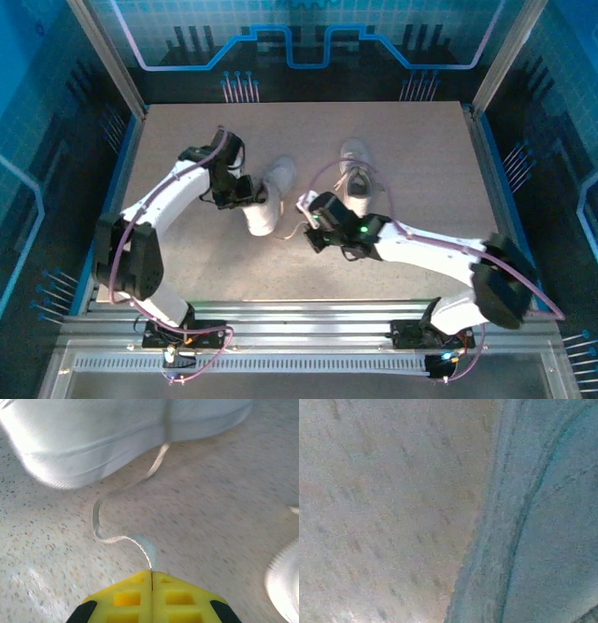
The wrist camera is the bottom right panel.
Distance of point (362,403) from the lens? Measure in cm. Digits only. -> 17.1
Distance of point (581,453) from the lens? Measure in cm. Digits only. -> 8.7
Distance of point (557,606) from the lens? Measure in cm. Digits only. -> 7.3
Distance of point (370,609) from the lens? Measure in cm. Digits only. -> 19.2
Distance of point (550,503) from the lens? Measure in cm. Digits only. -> 8.5
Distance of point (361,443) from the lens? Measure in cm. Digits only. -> 17.4
